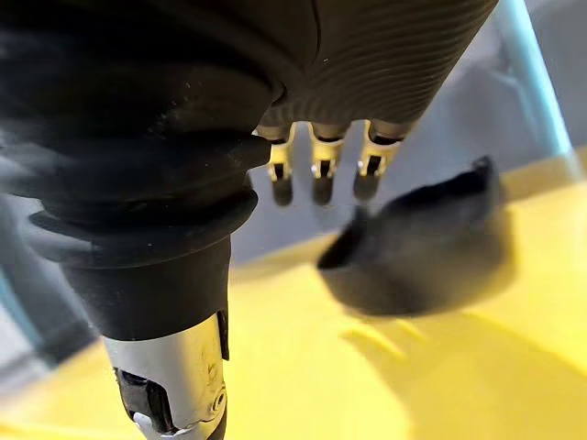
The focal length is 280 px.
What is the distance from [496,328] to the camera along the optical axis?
125 mm

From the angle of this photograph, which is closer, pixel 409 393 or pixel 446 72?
pixel 446 72

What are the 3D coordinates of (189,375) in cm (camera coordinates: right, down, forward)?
(-2.2, 3.2, 6.3)

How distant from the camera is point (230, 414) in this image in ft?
0.48

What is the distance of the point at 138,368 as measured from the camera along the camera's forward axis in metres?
0.06

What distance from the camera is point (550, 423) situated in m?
0.08

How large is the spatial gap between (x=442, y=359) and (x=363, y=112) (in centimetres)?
10.8

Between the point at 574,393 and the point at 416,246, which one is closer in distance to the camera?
the point at 574,393

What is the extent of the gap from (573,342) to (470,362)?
3.8cm

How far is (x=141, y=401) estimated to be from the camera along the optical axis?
61 millimetres

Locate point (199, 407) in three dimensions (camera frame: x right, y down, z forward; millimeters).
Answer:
(-21, 42, 67)

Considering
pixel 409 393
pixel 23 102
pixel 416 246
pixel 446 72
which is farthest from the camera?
pixel 416 246

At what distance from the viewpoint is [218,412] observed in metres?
0.07

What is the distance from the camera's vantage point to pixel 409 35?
0.06m

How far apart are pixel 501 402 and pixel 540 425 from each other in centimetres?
1.3

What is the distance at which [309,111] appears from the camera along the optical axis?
0.295 feet

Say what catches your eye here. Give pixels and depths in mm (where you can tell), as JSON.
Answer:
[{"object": "grey wall", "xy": [458, 102]}, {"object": "housing", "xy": [423, 247], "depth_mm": 177}, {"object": "yellow shelf", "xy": [274, 375]}]

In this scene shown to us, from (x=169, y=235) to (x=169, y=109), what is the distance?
21 millimetres
